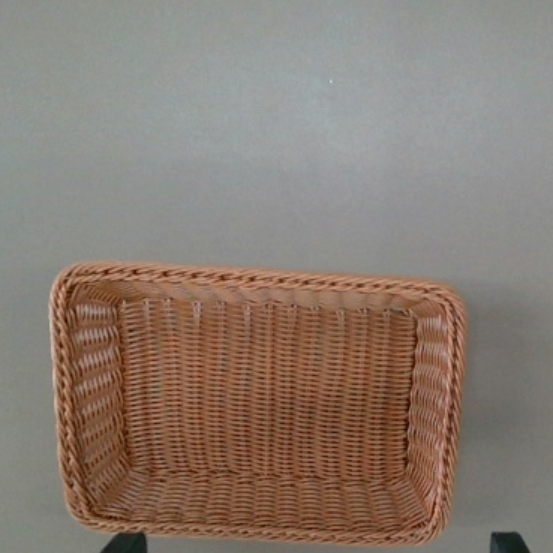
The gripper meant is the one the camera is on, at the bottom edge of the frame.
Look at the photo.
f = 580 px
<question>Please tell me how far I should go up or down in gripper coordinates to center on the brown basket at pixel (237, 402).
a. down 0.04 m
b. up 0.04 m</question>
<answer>a</answer>
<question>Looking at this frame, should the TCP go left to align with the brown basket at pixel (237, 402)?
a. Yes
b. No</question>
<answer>a</answer>
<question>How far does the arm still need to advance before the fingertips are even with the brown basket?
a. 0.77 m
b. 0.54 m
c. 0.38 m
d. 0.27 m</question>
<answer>c</answer>
